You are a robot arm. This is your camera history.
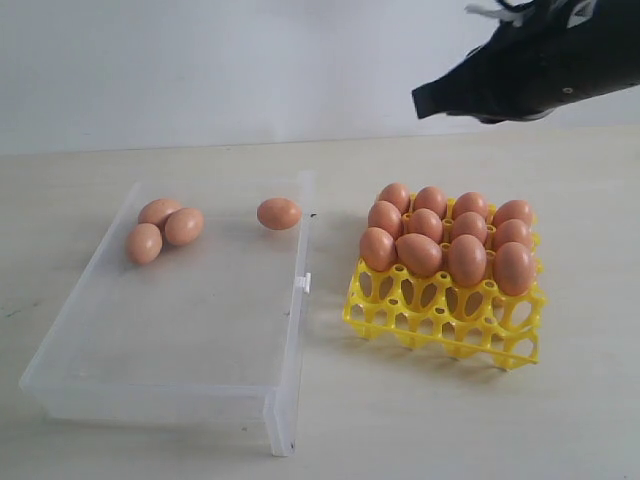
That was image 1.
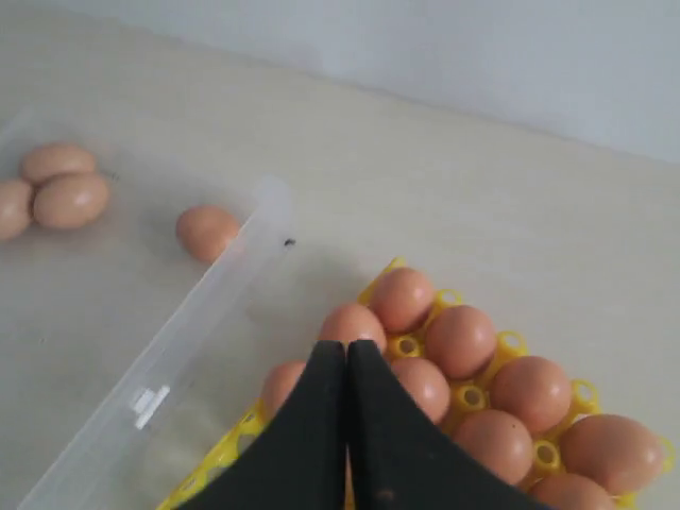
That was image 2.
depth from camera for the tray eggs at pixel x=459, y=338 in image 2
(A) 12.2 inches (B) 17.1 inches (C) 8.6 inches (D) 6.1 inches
(A)
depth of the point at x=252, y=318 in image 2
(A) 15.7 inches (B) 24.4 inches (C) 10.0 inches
(A)
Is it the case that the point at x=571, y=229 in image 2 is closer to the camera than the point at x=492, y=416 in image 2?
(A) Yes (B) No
(B)
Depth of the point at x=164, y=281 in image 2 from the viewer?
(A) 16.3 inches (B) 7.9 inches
(A)
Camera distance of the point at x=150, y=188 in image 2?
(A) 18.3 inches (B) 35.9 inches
(A)
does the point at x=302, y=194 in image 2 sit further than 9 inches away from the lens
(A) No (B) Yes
(B)
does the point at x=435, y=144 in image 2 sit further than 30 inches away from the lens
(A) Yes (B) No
(B)
